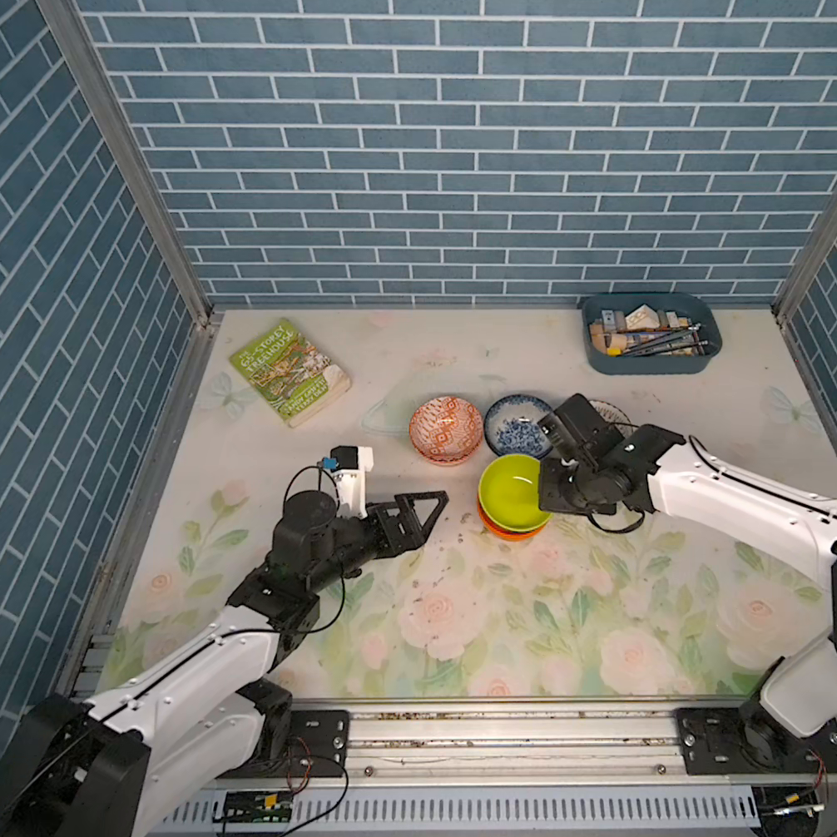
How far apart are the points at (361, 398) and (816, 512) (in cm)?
76.0
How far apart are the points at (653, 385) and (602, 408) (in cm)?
16.6
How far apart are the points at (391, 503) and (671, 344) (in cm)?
61.6
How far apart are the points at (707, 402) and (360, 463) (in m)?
0.655
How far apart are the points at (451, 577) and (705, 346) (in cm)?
63.2
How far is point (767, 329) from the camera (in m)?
1.231
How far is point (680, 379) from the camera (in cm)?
113.3
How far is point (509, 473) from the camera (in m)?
0.901
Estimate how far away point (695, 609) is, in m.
0.863
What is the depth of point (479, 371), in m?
1.140
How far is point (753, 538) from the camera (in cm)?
52.8
